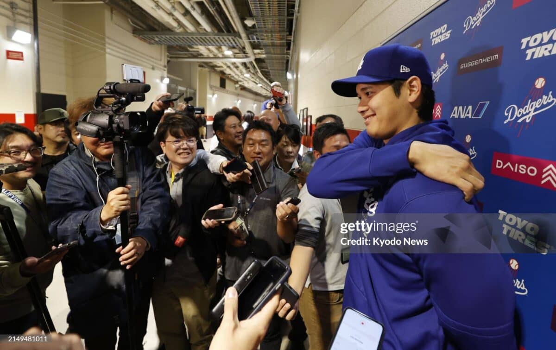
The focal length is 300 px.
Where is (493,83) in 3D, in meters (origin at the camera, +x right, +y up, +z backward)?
(0.73, 0.31, -1.03)

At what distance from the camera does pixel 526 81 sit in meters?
0.89

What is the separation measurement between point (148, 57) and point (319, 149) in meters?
10.8

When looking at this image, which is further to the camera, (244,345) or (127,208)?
(127,208)

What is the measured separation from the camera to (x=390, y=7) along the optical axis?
2102 mm

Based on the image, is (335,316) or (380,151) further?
(335,316)

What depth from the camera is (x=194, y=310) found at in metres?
1.80

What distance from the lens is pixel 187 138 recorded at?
6.22 feet

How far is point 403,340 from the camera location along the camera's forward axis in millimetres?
818

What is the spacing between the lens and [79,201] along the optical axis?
141cm

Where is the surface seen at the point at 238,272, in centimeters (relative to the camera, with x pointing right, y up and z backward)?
(-23, -58, -179)

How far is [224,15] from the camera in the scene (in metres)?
9.52

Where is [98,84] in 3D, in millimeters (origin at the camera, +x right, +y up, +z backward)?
(-4678, 2360, -7930)

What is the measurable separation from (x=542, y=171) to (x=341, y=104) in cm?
266

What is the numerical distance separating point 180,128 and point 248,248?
85 cm

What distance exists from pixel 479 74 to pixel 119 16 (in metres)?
10.1

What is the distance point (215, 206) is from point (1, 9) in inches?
247

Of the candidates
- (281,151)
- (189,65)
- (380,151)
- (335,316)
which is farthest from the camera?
(189,65)

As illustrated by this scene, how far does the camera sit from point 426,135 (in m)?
0.82

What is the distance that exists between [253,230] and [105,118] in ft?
3.14

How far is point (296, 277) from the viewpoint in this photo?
127 cm

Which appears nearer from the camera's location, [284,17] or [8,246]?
[8,246]

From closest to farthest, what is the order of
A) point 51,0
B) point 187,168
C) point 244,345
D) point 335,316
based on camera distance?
point 244,345 → point 335,316 → point 187,168 → point 51,0
